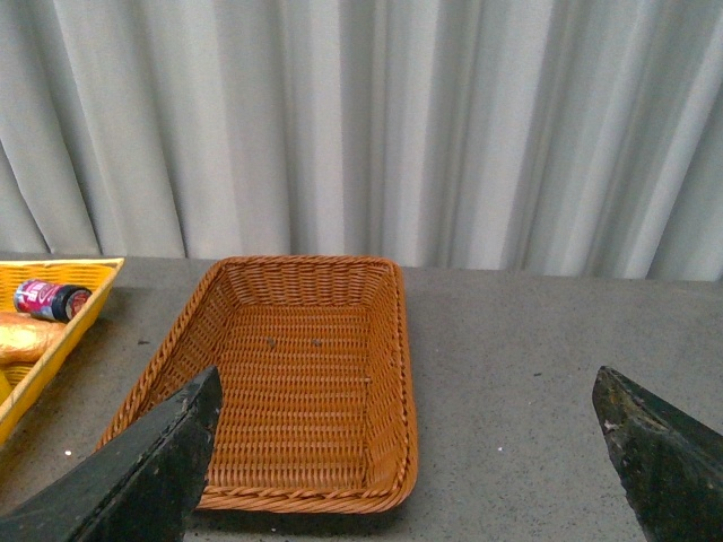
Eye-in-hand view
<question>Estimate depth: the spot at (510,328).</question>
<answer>58.7 centimeters</answer>
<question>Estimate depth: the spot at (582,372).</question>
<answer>51.3 centimeters</answer>
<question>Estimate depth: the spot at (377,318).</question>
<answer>54.1 centimeters</answer>
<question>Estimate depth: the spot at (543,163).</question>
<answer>66.5 centimeters</answer>
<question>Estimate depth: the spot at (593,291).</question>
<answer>67.2 centimeters</answer>
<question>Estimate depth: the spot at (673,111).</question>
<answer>59.1 centimeters</answer>
